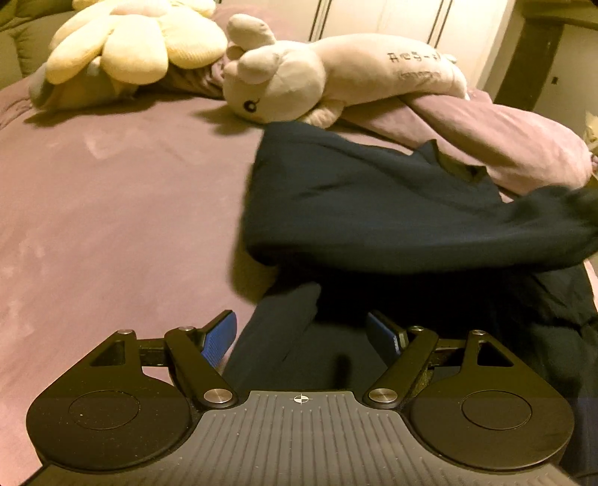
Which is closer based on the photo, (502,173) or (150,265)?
(150,265)

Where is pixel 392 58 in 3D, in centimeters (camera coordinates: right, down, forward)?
(17.7, -36.1, 42.6)

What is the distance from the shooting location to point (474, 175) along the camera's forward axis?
17.86 inches

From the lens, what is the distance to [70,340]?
145 millimetres

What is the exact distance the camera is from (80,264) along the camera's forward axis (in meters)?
0.190

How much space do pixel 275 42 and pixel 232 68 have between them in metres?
0.094

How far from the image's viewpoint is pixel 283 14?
146.2 centimetres

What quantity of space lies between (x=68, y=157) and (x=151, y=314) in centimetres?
31.0

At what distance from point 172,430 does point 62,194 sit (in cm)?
33.6

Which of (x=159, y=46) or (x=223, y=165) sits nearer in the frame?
(x=223, y=165)

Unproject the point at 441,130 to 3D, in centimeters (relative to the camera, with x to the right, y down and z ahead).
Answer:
(29.8, -24.5, 49.8)

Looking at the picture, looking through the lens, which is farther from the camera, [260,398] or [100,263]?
[100,263]

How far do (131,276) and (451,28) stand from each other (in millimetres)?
2244

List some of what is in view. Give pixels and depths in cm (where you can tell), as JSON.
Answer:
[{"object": "cream rabbit plush toy", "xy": [336, 75], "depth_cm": 42.8}, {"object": "yellow flower-shaped cushion", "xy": [138, 40], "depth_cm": 35.3}, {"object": "mauve bedsheet", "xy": [111, 209], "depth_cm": 24.5}, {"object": "pink duvet", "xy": [504, 138], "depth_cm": 46.5}, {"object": "dark navy garment", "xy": [373, 209]}]

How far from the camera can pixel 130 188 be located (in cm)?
27.4

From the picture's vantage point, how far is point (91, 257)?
19.9 cm

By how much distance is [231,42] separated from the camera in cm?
38.1

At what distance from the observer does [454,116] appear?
0.484m
